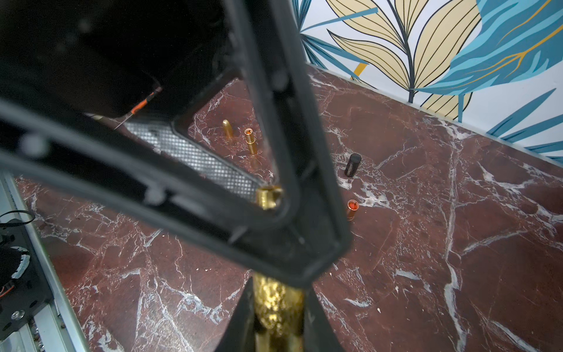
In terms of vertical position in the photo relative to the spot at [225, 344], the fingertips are further up.
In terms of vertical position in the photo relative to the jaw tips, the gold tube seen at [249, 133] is further up.
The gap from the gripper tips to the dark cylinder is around 12 inches.
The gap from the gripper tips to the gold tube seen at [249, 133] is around 13 inches.
